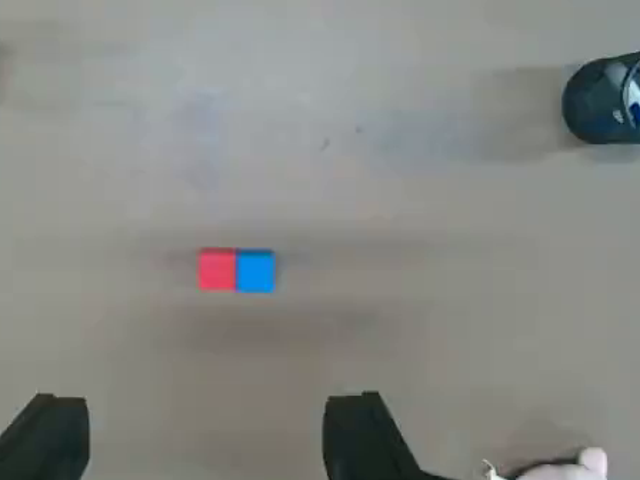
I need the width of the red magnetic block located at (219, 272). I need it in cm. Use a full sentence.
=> The true width of the red magnetic block located at (219, 272) is 3.5 cm.
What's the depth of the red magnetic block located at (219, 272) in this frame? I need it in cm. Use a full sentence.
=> The red magnetic block located at (219, 272) appears at a camera distance of 52.2 cm.
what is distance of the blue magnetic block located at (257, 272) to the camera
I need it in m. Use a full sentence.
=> The blue magnetic block located at (257, 272) sits 0.522 m from the camera.
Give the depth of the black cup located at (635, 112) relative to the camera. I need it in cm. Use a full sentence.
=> The black cup located at (635, 112) lies at roughly 45.6 cm from the camera.
